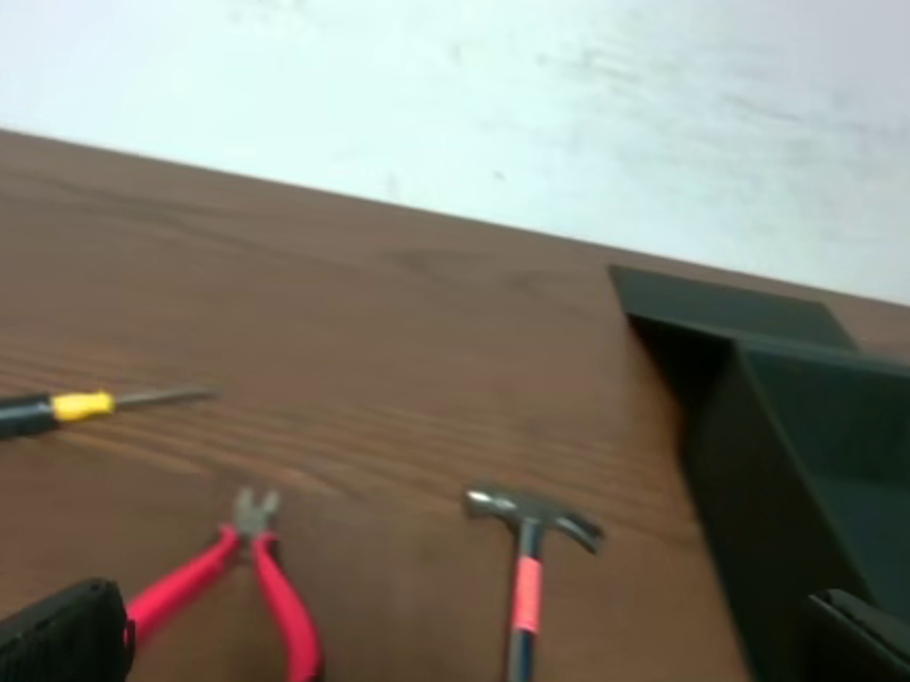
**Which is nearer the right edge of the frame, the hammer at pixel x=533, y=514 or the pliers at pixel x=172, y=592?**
the hammer

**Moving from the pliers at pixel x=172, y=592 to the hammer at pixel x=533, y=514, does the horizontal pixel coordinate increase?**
yes

